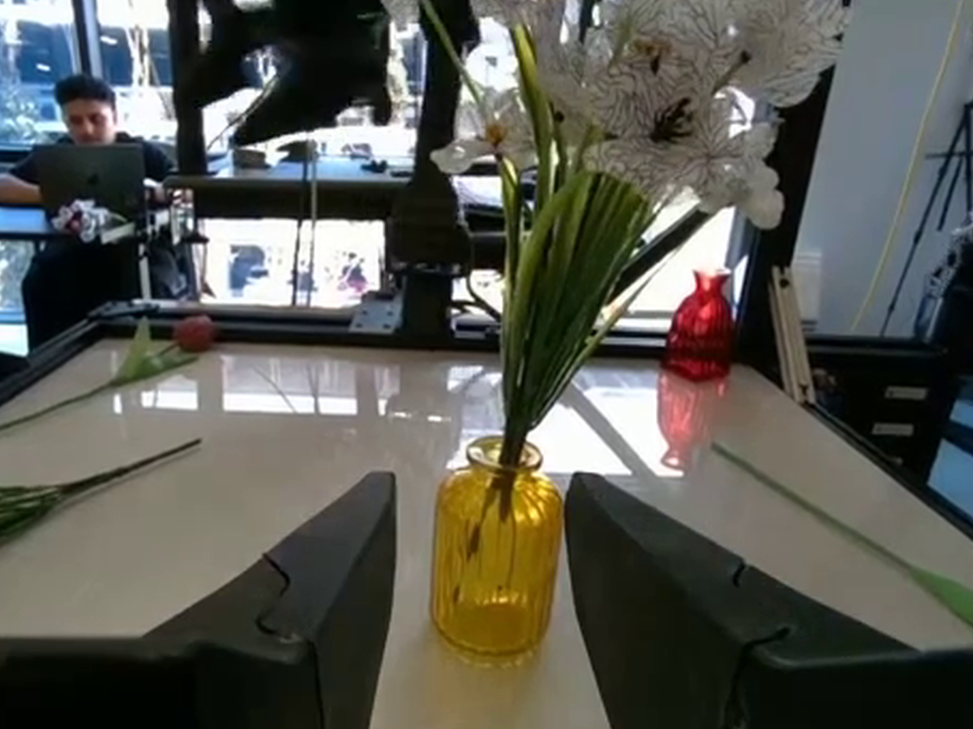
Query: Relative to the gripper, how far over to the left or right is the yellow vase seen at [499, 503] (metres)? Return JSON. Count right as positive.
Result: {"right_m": 0.025}
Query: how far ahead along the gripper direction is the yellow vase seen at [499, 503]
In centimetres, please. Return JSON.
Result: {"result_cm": 18.8}
